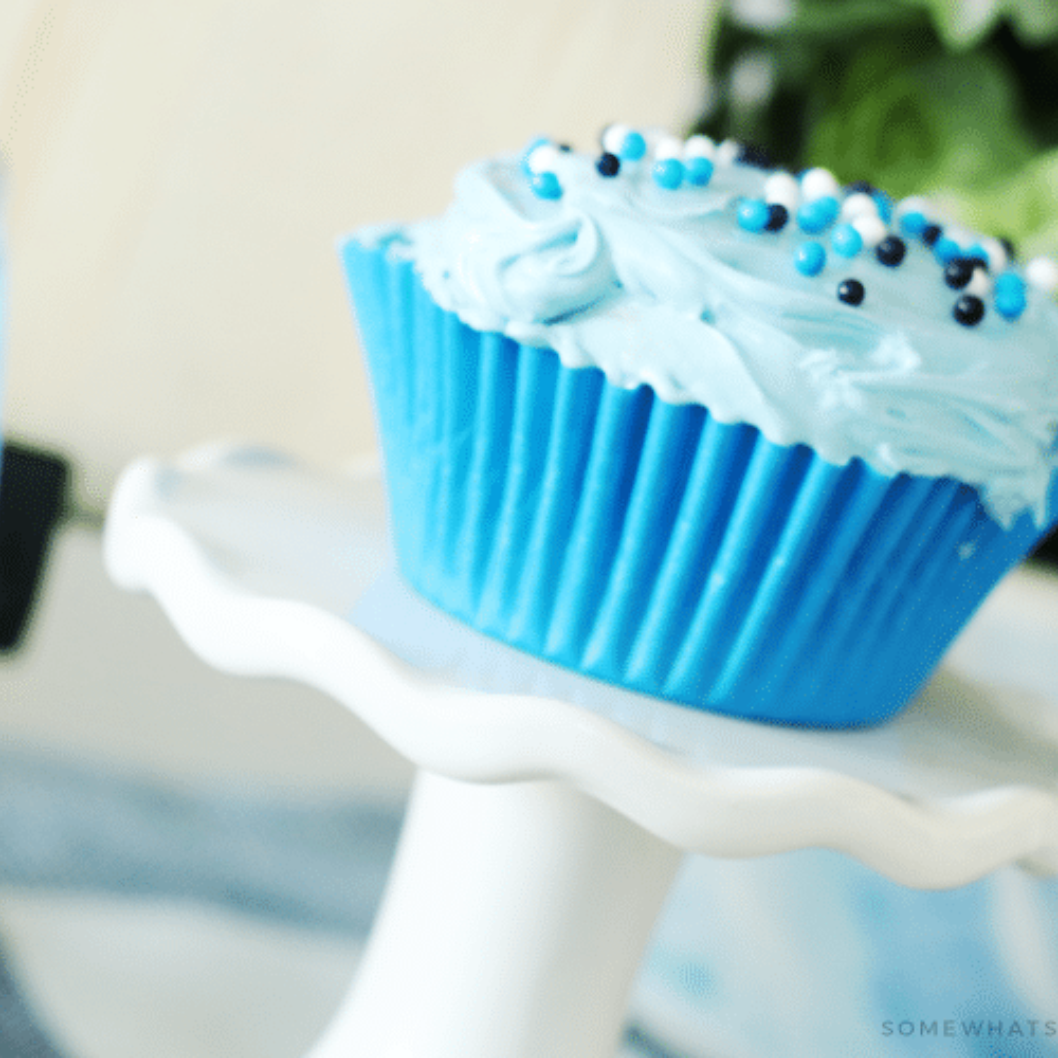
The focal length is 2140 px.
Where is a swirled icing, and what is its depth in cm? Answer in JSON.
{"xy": [756, 324], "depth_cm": 19.0}
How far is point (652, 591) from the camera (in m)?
0.201
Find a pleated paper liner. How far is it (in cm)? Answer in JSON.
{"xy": [661, 527], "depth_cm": 19.9}
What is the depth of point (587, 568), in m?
0.200
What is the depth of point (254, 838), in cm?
29.1
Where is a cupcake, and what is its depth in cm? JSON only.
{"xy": [716, 424], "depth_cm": 19.0}
